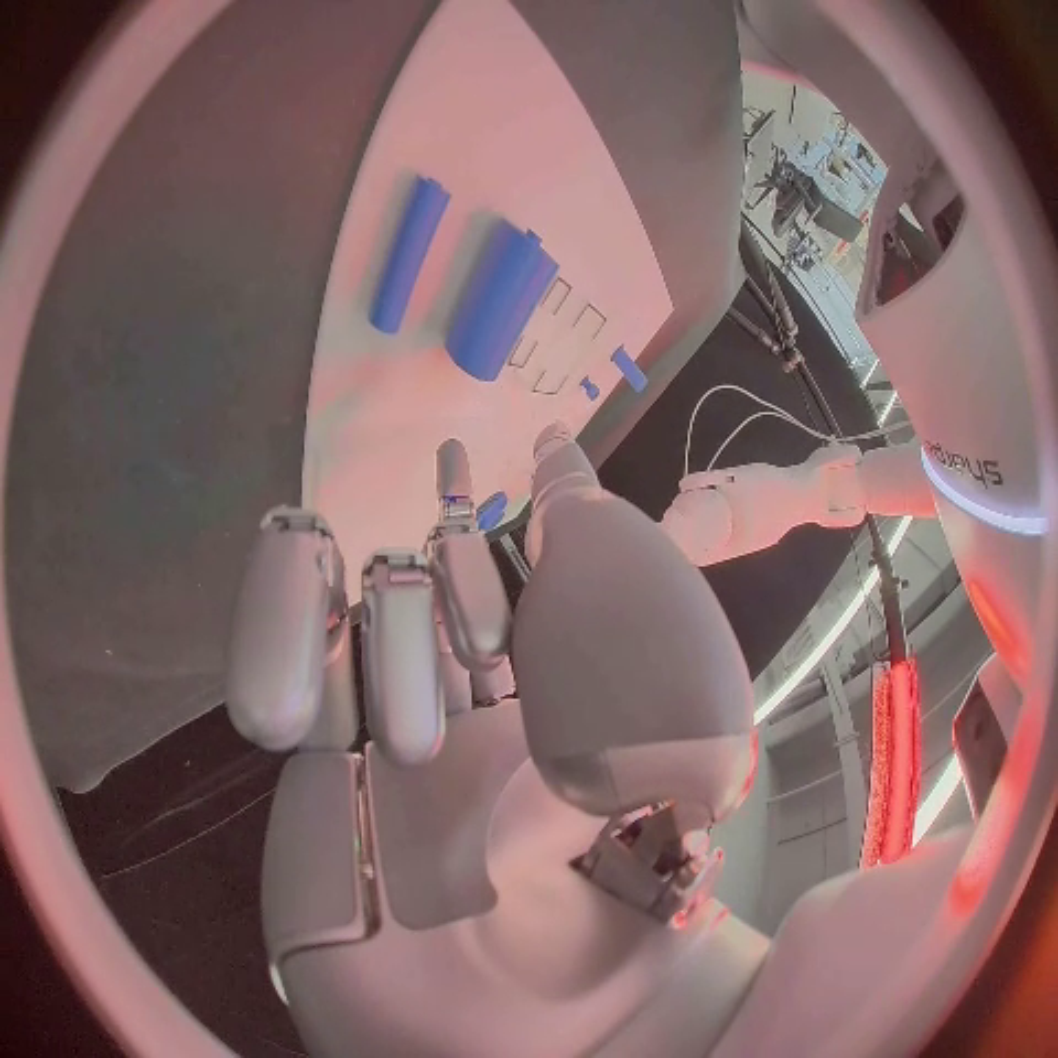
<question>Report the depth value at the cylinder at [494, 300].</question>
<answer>approx. 12.2 centimeters</answer>
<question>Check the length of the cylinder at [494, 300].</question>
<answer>approx. 6.2 centimeters</answer>
